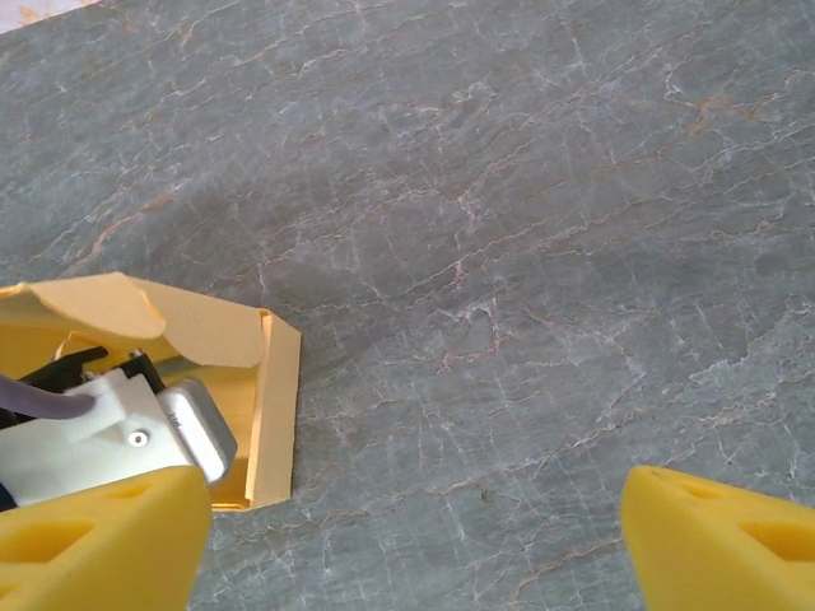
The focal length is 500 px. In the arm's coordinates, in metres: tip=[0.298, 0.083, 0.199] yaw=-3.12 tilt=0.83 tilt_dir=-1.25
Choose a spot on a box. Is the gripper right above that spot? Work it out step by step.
Box: pixel (274, 407)
Going straight down, the gripper lands at: (519, 476)
Gap right in the picture ≈ -0.129 m
Gap up in the picture ≈ 0.036 m
Picture right, in the arm's axes = (cos(yaw), sin(yaw)) = (cos(-3.12), sin(-3.12)) = (-1.000, -0.022)
Picture up, in the arm's axes = (-sin(yaw), cos(yaw)) = (0.022, -1.000)
Move = gap right × picture right + gap up × picture up = -0.129 × (-1.000, -0.022) + 0.036 × (0.022, -1.000) = (0.130, -0.033) m
New position = tip + move = (0.298, 0.083) + (0.130, -0.033) = (0.428, 0.050) m
Distance to move = √(0.130² + (-0.033)²) = 0.134 m
Lined up (within 0.02 m)? 0.134 ≥ 0.02, so no
